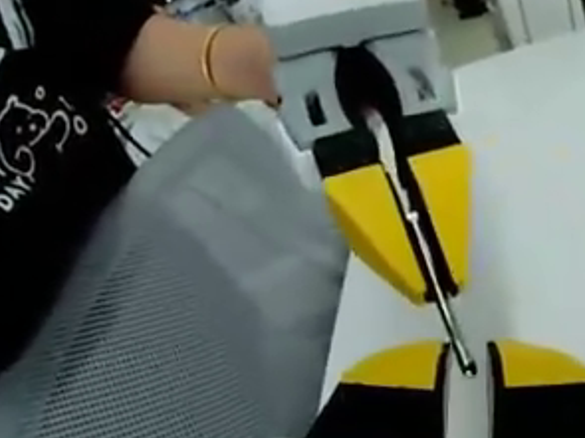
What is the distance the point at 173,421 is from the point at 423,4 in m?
0.285

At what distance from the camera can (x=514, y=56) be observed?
46.8 centimetres

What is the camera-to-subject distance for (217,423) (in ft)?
0.874

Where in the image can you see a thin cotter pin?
(445, 314)

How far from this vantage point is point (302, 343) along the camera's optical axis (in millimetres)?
338

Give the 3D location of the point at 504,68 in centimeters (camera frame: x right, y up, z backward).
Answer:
(26.2, 19.2, -45.8)

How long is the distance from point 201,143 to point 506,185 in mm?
260

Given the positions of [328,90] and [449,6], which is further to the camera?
[449,6]

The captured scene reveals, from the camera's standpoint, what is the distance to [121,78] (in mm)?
373

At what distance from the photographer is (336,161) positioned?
14.3 centimetres

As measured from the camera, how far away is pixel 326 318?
0.352 metres

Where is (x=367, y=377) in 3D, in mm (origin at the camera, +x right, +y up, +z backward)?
(15, -36, -90)

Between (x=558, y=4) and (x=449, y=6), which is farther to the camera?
(x=449, y=6)

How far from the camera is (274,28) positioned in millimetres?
179

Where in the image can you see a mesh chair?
[165, 347]

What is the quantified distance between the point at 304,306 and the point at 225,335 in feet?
0.261

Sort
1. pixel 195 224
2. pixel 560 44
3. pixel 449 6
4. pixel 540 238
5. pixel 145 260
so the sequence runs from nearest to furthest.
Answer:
pixel 540 238, pixel 145 260, pixel 195 224, pixel 560 44, pixel 449 6

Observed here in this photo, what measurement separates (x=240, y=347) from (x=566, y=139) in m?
0.317

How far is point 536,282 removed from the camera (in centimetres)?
22.4
